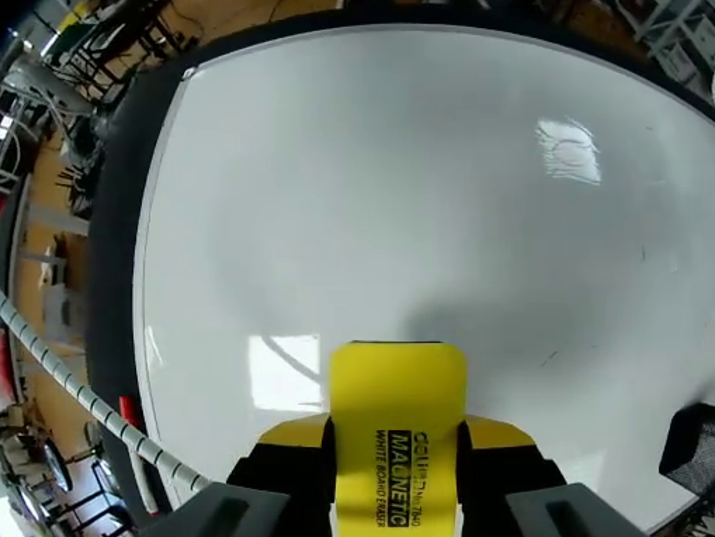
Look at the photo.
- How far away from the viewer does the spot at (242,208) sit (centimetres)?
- 21.2 cm
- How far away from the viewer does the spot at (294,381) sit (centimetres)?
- 18.7 cm
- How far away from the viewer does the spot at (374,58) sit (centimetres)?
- 22.0 cm
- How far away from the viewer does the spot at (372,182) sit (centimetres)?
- 20.0 cm
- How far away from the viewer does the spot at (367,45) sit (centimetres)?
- 22.4 cm
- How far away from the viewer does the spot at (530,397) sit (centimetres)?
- 16.2 cm
